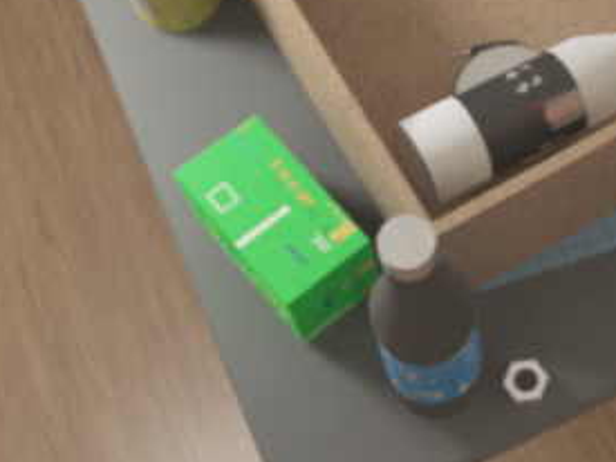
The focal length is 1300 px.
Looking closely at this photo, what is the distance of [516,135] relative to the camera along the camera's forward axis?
0.84m

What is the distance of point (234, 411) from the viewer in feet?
5.47

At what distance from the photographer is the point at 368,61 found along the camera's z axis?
0.98m

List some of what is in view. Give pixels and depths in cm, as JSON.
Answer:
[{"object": "box", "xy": [281, 227], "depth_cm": 85.6}]

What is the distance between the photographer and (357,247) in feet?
2.76

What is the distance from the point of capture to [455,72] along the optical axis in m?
0.96

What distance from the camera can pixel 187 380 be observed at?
1.70m

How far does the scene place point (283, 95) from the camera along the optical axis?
98.4cm
